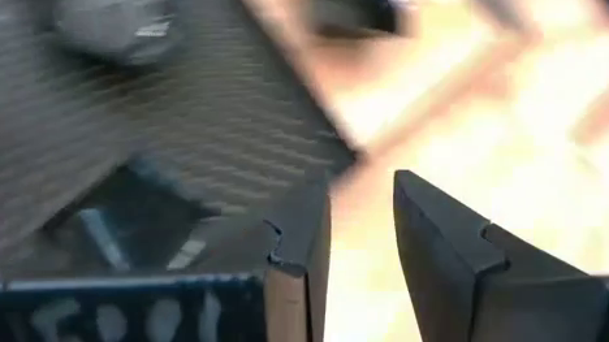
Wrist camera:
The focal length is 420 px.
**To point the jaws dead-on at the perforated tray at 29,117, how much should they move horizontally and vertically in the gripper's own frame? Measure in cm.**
The gripper should go 16.7 centimeters left and 2.1 centimeters down.

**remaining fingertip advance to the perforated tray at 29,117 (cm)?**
Around 10.6 centimeters forward.

